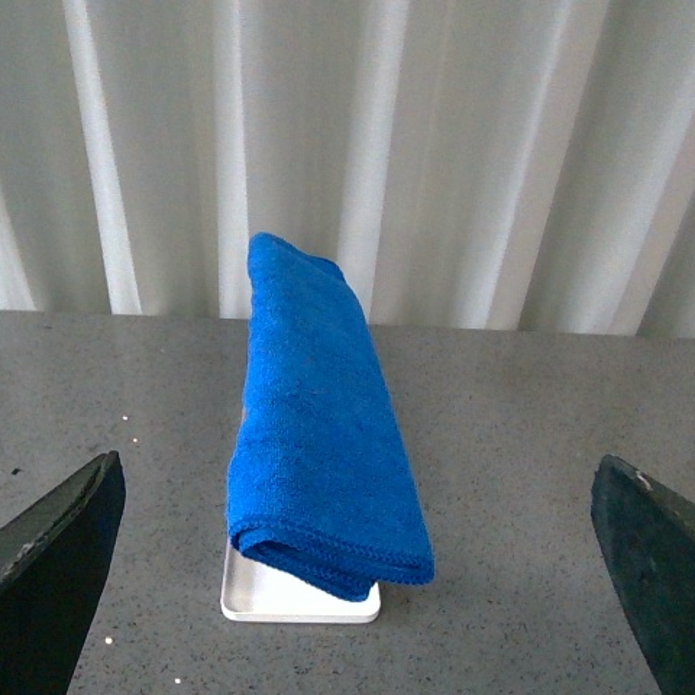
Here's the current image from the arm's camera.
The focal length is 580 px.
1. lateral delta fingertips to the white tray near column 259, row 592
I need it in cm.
3.5 left
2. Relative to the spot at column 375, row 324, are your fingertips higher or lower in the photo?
Lower
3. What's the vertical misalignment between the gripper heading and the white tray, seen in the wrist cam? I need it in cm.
26.4 down
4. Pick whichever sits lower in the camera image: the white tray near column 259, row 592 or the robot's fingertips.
The white tray near column 259, row 592
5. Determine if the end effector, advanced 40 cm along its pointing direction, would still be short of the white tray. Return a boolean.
False
